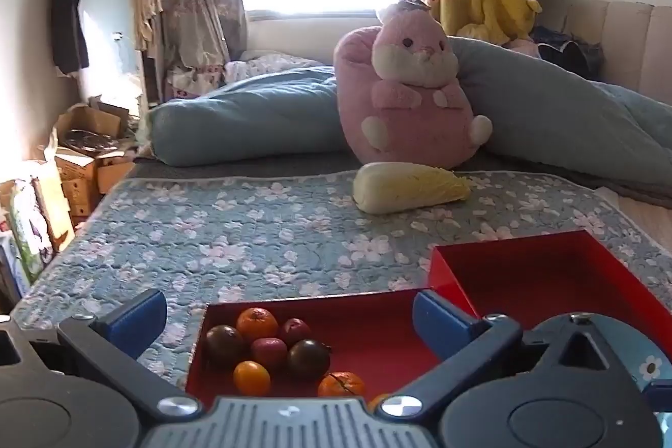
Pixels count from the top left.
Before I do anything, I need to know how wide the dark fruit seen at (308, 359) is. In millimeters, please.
around 38 millimeters
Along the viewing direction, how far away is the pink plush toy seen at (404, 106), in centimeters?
around 70.2 centimeters
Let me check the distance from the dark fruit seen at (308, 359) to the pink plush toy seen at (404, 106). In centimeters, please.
around 54.7 centimeters
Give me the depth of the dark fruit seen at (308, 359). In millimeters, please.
around 316 millimeters
